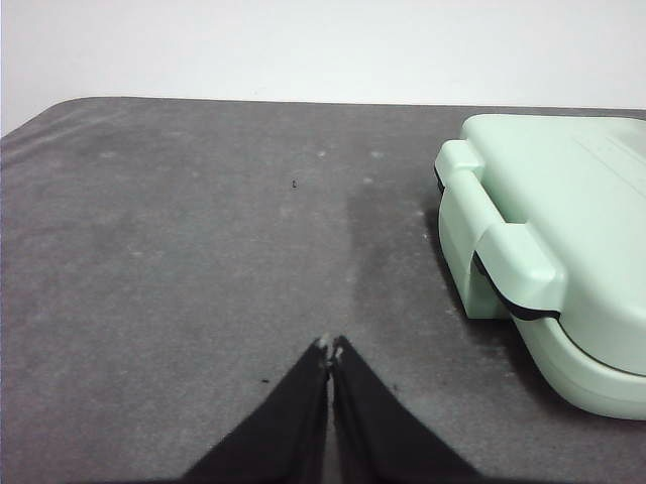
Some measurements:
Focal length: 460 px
* **3D distance between the spot at (408, 165) and the spot at (230, 37):** 33.0 cm
* **farther from viewpoint the spot at (240, 123) vs the spot at (408, 165):** the spot at (240, 123)
* **distance camera to the spot at (198, 238):** 37.1 cm
* **depth at the spot at (142, 271):** 33.3 cm
